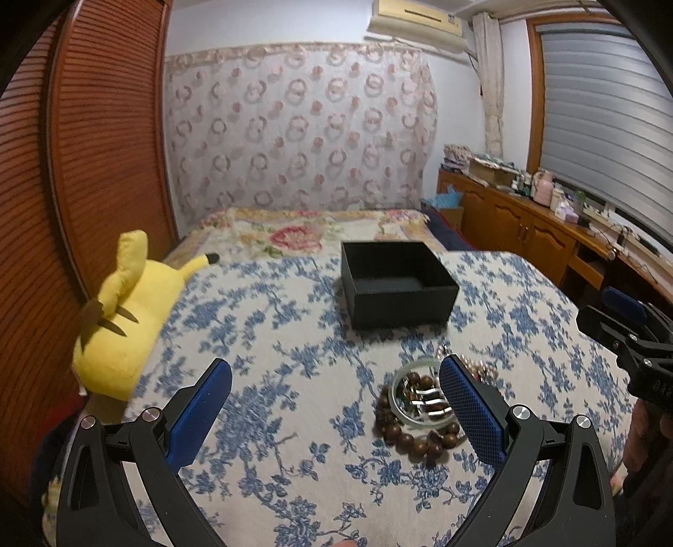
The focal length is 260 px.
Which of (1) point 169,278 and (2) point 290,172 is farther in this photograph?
(2) point 290,172

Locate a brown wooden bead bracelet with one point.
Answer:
[404,438]

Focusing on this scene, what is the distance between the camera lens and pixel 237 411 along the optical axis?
0.688 ft

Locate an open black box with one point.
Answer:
(398,286)

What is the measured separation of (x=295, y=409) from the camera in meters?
0.217

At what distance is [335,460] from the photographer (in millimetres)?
177

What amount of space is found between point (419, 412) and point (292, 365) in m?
0.136

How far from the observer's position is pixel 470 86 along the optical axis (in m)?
1.656

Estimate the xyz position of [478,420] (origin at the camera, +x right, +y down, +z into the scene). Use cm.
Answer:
(4.9, 4.6, 7.1)

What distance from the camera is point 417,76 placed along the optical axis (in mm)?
1609

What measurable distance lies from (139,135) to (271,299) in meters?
1.066

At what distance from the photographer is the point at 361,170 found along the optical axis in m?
2.063

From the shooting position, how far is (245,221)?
1333 millimetres

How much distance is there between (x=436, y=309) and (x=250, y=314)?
0.772 ft

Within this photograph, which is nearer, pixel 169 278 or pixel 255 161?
pixel 169 278

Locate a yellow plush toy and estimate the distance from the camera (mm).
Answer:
(126, 312), 439 mm

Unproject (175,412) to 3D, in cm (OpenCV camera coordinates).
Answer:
(-5.3, 4.2, 6.6)

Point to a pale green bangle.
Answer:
(414, 415)

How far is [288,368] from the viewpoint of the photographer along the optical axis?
0.256m

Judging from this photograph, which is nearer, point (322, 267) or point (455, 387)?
point (455, 387)

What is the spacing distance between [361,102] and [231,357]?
7.174 ft
